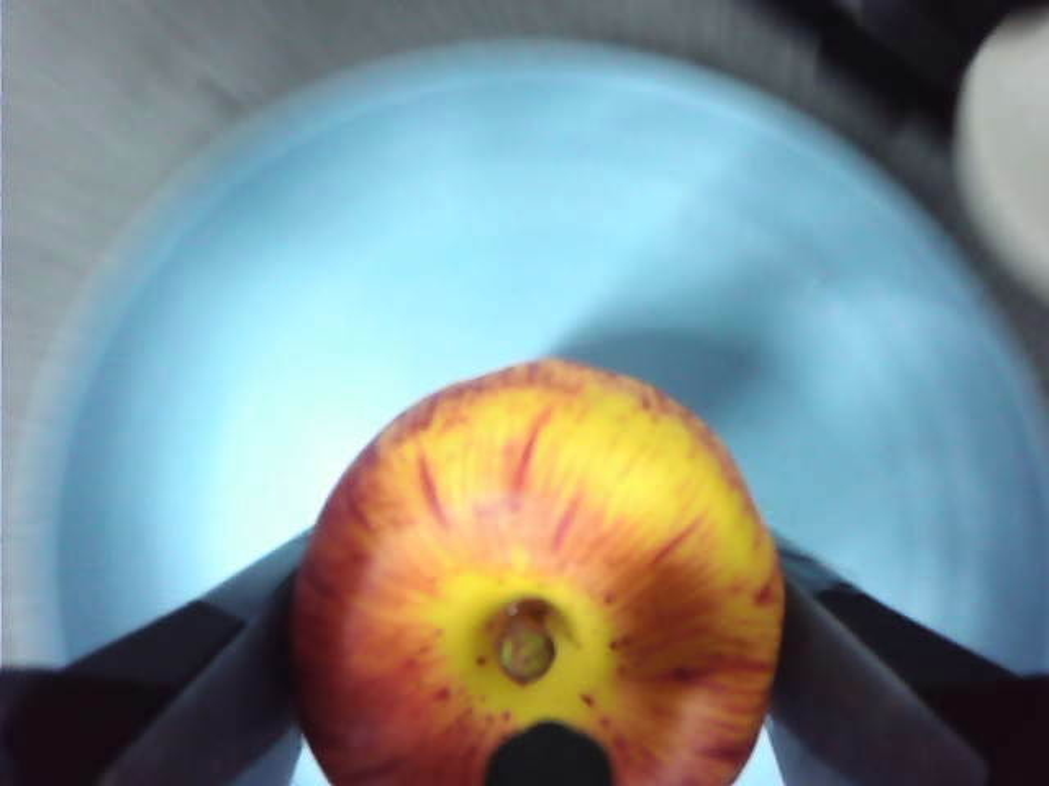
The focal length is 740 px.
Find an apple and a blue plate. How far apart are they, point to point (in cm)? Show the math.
Apple: pixel (544, 549), depth ≈ 8.6 cm
Blue plate: pixel (443, 216), depth ≈ 16.4 cm
Offset across the image ≈ 6.1 cm
Depth offset = 16.4 - 8.6 = 7.8 cm
Distance = √(offset across the image² + depth offset²) = √(6.1² + 7.8²) = 9.9 cm
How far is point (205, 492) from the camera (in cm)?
17.0
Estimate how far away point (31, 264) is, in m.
0.18
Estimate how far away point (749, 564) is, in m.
0.09
